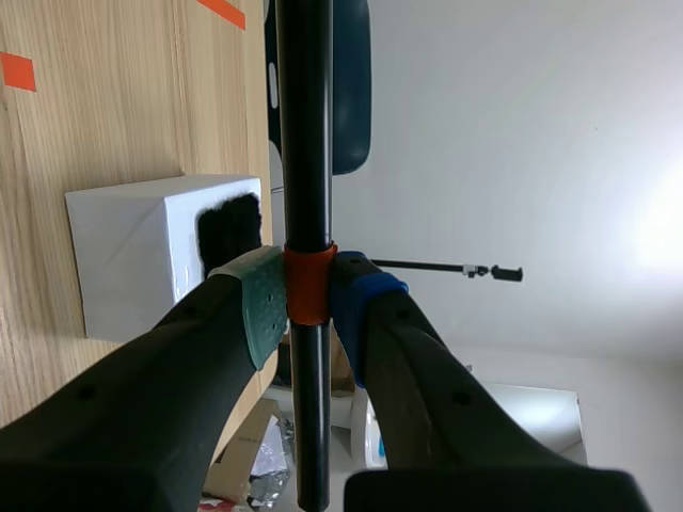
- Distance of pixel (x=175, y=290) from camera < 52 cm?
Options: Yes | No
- Yes
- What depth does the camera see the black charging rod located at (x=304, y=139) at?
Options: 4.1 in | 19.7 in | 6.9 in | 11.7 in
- 4.1 in
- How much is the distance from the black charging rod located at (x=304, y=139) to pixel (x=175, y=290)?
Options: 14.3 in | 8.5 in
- 8.5 in
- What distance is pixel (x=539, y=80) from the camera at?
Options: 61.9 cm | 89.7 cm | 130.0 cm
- 130.0 cm
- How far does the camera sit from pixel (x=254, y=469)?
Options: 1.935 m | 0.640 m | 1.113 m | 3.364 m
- 1.935 m
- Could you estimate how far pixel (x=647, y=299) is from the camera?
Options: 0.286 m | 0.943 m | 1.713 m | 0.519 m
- 1.713 m
